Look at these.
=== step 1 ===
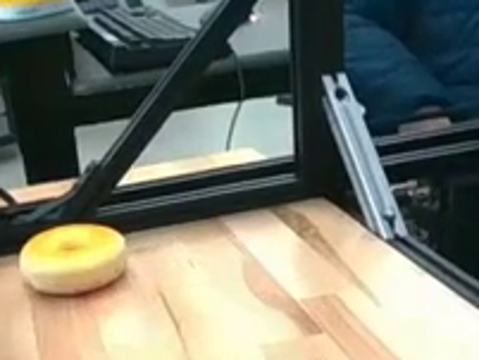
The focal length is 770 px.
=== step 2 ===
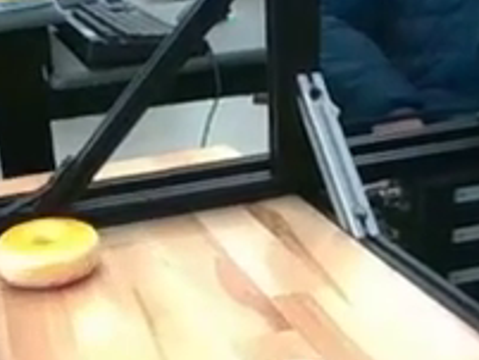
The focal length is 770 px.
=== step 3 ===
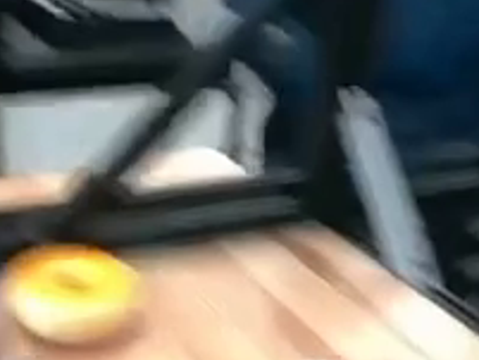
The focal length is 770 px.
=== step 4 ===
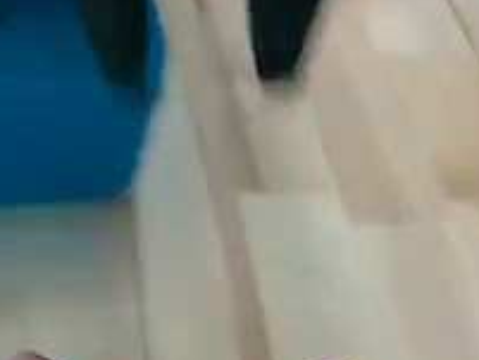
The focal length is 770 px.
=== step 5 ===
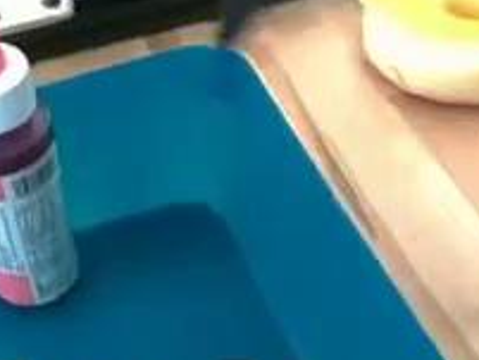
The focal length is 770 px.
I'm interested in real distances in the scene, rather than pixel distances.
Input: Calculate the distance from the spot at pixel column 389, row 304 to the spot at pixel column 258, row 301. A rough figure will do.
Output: My estimate is 8 cm.
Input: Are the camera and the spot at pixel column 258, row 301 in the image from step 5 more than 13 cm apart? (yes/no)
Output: Yes.
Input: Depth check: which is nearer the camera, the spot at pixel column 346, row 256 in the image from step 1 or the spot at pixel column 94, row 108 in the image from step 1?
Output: The spot at pixel column 346, row 256 in the image from step 1 sits closer.
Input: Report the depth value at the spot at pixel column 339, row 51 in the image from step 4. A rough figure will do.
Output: 42 cm or so.
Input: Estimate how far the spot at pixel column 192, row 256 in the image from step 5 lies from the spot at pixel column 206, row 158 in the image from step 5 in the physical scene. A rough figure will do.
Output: Approximately 4 cm.
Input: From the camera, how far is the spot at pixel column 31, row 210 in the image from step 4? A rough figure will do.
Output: Somewhere near 31 cm.
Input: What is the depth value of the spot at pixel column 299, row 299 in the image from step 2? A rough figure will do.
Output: Estimated at 54 cm.
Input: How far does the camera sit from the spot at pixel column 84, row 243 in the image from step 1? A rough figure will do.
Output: Estimated at 59 cm.
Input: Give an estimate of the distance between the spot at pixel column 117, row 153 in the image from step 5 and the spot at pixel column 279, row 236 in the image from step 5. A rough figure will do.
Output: That's roughly 7 cm.
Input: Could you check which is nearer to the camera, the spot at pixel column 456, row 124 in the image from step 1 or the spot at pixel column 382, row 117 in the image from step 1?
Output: It looks like the spot at pixel column 456, row 124 in the image from step 1 is nearer.
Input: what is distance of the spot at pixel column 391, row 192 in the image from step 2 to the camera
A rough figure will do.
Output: About 76 cm from the camera.
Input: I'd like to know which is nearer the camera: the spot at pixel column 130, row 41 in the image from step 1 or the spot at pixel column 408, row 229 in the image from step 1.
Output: That would be the spot at pixel column 408, row 229 in the image from step 1.
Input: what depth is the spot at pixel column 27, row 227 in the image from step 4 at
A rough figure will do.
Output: 31 cm.
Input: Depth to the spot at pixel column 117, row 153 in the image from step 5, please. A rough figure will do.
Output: 29 cm, roughly.
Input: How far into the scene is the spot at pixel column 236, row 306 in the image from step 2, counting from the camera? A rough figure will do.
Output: Close to 53 cm.
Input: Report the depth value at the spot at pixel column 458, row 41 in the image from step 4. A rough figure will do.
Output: It's roughly 43 cm from the lens.
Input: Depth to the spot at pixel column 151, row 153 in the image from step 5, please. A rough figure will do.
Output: I'd say 30 cm.
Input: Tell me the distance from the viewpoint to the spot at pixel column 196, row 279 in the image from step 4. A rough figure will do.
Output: Depth: 30 cm.
